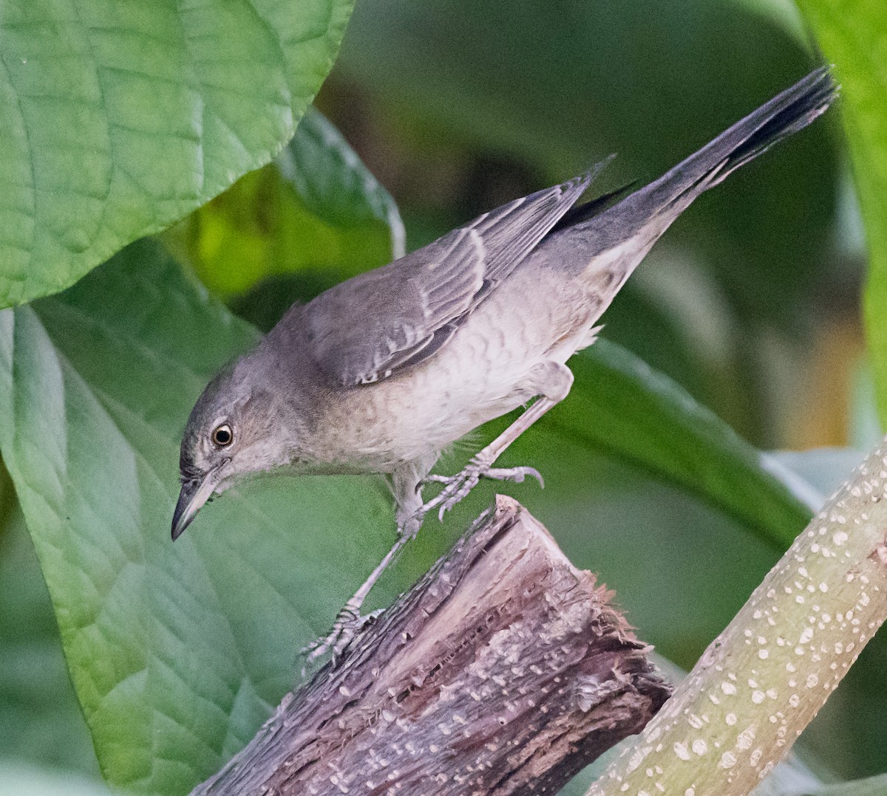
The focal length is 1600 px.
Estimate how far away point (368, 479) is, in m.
0.327
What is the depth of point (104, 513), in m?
0.322
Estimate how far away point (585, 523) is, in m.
0.380
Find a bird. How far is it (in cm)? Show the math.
Pixel: (449, 343)
Endpoints: (172, 529), (832, 83)
Apparent size = sqrt((832 - 172)^2 + (529 - 83)^2) = 797 px
Actual size ≈ 16.0 cm
Depth = focal length * actual size / apparent size = 1600 * 16.0 / 797 = 32.1 cm
